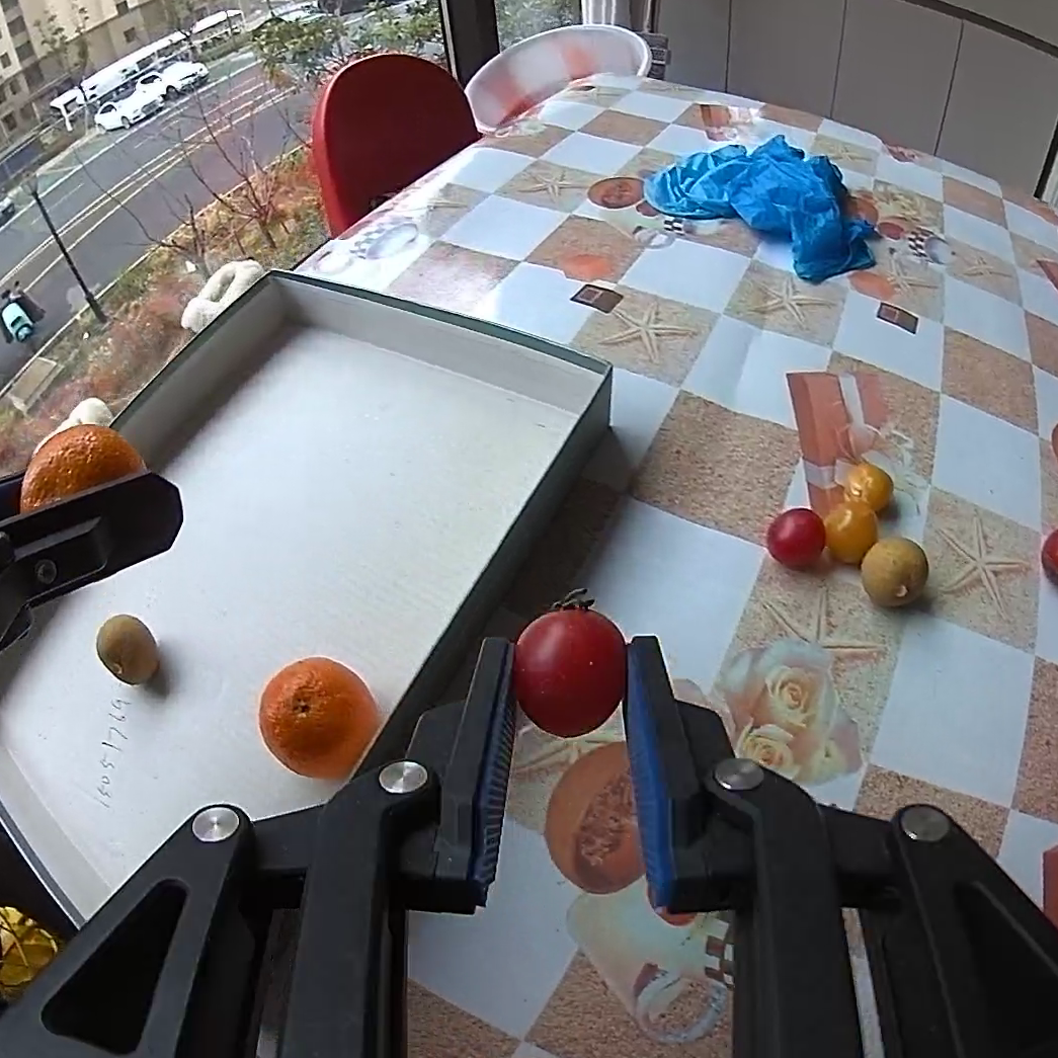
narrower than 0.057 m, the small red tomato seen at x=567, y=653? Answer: yes
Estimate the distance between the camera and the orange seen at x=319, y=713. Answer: 0.171 m
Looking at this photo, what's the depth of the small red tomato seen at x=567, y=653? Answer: 0.111 m
